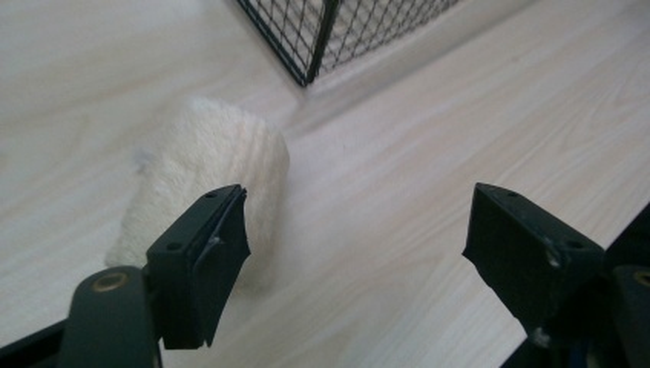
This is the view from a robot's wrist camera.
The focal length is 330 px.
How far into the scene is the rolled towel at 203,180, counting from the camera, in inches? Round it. The depth is 5 inches.
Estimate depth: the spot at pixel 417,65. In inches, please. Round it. I'd say 10 inches.
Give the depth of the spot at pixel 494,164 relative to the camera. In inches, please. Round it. Around 9 inches.
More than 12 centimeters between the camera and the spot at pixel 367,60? yes
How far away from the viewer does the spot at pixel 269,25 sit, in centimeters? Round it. Around 23 centimeters.
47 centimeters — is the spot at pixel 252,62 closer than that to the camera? yes
